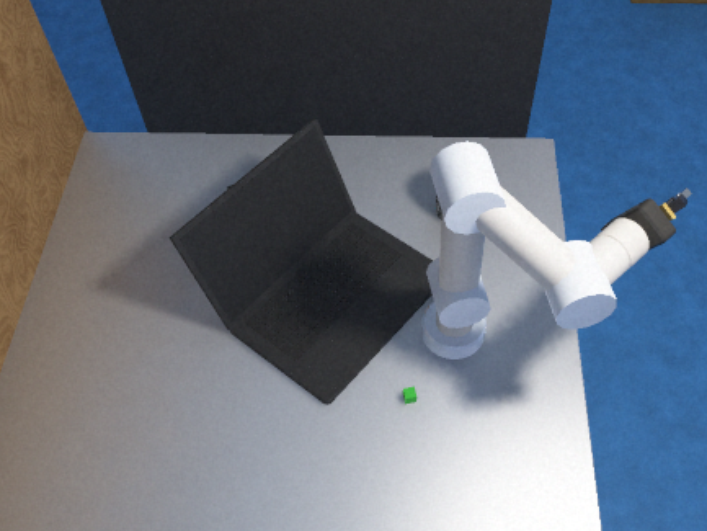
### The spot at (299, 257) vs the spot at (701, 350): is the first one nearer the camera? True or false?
true

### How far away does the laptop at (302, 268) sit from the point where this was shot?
Roughly 1.30 metres.

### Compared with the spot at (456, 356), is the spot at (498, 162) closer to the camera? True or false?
false

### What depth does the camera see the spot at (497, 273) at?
The camera is 1.29 metres from the spot at (497, 273).

